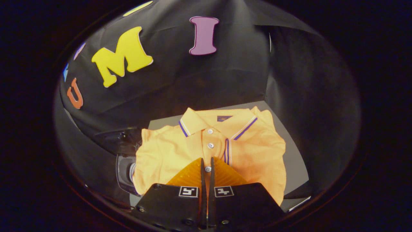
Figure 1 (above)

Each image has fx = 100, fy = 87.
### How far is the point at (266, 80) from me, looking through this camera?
56.4 centimetres

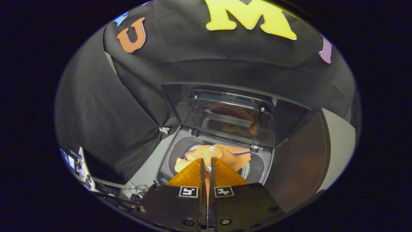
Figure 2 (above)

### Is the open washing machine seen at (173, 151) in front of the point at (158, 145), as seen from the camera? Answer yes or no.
yes

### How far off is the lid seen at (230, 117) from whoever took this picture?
25.3 centimetres

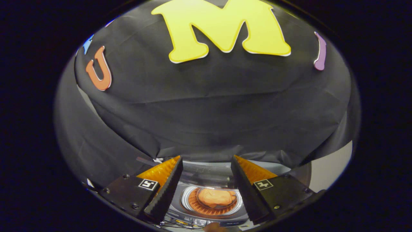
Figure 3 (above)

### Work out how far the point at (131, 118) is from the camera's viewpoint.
58.6 centimetres

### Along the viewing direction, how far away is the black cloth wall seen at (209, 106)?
43.1 centimetres

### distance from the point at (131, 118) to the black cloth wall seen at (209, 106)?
57.8 centimetres

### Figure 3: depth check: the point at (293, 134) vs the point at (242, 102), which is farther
the point at (293, 134)

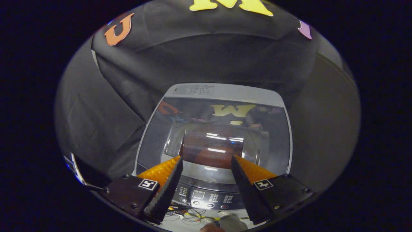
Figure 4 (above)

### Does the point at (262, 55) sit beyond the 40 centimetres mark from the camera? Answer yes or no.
no

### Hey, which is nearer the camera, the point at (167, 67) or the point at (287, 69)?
the point at (287, 69)

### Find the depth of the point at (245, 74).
27.6 centimetres

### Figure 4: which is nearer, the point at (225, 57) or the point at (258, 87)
the point at (225, 57)

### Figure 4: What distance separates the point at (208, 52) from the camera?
23.1 centimetres

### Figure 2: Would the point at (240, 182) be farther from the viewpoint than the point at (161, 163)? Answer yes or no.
no

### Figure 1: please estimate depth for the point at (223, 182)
8.2 centimetres

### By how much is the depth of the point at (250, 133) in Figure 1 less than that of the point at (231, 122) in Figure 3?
29.7 centimetres

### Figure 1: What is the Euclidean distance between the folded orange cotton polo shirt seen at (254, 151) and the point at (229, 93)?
54.5 centimetres

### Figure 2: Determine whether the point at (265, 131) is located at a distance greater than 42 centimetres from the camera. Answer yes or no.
no

